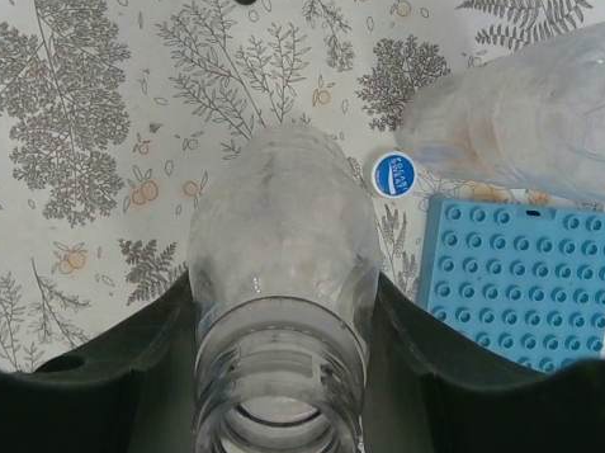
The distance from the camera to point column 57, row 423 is 1.9 in.
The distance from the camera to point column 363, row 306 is 4.4 in.
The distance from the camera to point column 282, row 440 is 4.1 in.
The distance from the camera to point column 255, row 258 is 4.6 in.
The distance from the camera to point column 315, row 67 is 11.6 in.
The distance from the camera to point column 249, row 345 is 4.0 in.
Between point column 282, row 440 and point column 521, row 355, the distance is 10.7 in.
